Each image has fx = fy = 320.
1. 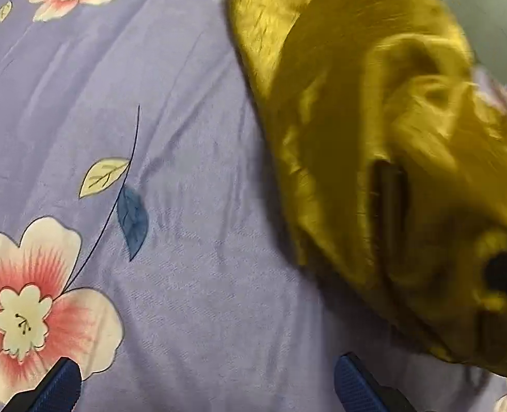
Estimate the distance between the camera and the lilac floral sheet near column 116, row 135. around 248 mm
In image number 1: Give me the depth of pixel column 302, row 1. around 339 mm
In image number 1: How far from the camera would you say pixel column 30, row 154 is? around 224 mm
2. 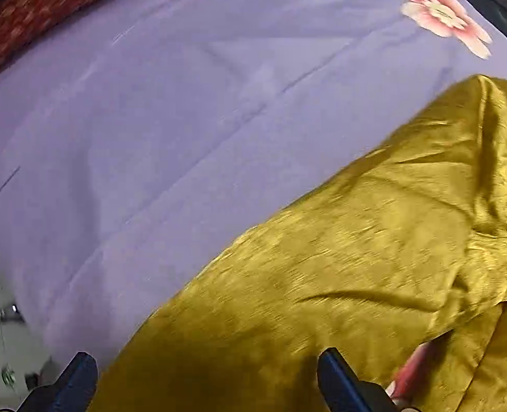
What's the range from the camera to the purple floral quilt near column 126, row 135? around 202 mm
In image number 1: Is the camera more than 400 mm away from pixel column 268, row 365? no
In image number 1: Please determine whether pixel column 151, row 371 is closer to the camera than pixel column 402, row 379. yes
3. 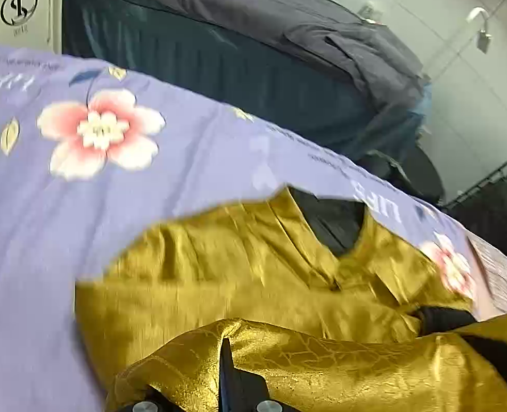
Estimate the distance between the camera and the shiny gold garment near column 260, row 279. around 323 mm
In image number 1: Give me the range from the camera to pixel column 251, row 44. around 317 mm
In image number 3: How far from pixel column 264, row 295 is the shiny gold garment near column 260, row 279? around 27 mm
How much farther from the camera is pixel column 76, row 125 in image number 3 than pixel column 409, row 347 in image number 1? 118 mm
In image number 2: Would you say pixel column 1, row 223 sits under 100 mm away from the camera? no
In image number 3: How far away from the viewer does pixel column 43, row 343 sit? around 220 mm
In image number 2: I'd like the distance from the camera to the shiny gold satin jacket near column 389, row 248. around 147 mm
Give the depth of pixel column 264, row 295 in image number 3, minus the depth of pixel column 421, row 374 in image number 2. 148 mm
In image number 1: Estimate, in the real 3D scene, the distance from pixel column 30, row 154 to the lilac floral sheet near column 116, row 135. around 80 mm
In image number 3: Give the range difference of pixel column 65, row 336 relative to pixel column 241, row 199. around -169 mm
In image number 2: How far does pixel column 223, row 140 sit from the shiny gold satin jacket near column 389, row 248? around 119 mm
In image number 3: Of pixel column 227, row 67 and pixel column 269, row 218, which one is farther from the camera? pixel column 227, row 67
